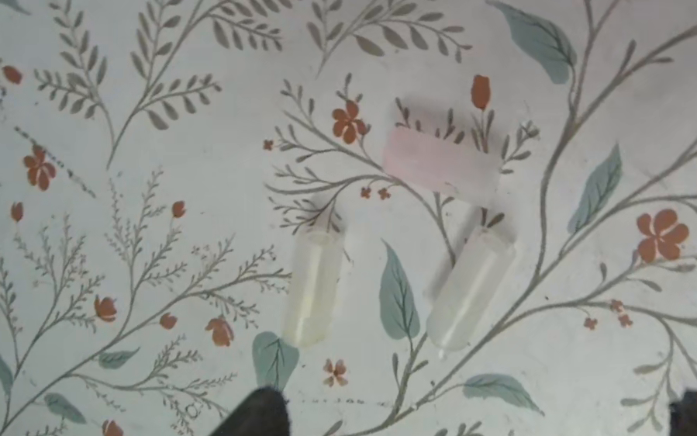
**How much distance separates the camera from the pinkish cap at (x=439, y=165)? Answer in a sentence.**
The image puts the pinkish cap at (x=439, y=165) at a depth of 16.1 cm.

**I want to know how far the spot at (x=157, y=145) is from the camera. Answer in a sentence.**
In this image, the depth of the spot at (x=157, y=145) is roughly 22.1 cm.

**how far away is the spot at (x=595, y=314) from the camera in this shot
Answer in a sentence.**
Seen from the camera, the spot at (x=595, y=314) lies at a depth of 15.8 cm.

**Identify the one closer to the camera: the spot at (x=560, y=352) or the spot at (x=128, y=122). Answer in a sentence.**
Between the spot at (x=560, y=352) and the spot at (x=128, y=122), the lens is nearest to the spot at (x=560, y=352).

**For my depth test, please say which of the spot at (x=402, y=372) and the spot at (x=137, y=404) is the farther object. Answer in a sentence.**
Of the spot at (x=402, y=372) and the spot at (x=137, y=404), the more remote from the camera is the spot at (x=137, y=404).

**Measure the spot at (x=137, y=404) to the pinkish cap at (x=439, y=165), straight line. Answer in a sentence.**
The direct distance between the spot at (x=137, y=404) and the pinkish cap at (x=439, y=165) works out to 17.1 cm.

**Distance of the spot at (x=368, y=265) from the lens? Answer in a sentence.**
The distance between the lens and the spot at (x=368, y=265) is 19.2 cm.

